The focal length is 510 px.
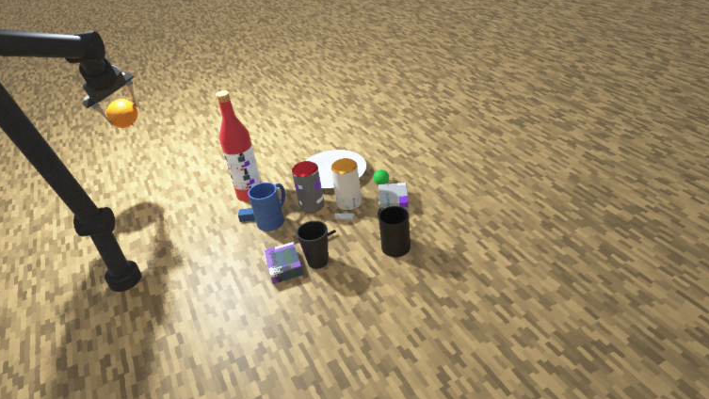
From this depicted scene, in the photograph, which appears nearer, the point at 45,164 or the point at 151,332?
the point at 45,164

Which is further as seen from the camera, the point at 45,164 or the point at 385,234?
the point at 385,234

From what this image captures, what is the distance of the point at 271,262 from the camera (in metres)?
1.132

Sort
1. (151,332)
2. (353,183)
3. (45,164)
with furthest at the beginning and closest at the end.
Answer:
(353,183) → (151,332) → (45,164)

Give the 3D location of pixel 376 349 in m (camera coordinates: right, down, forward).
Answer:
(0.041, 0.280, 0.955)

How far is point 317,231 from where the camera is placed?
3.748 ft

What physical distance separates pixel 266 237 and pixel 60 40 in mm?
595

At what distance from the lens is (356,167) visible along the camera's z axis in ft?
4.059

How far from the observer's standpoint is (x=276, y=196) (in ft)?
4.033

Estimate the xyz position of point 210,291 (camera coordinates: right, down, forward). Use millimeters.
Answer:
(-315, 201, 1121)

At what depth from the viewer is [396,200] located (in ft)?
4.122

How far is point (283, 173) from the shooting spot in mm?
1466

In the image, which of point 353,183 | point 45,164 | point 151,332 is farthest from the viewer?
point 353,183

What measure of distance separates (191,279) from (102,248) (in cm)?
19.7

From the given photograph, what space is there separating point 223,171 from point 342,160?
0.434 m

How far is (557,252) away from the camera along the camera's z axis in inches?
43.40

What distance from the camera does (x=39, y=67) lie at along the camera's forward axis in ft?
7.969

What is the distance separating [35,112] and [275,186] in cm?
134.6

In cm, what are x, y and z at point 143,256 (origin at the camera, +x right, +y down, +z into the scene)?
(-51.1, 13.8, 123.9)

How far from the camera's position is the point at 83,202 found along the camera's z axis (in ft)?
3.285

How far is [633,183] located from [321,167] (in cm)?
81.8

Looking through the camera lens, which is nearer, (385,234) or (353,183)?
(385,234)

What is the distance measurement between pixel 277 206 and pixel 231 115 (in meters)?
0.252
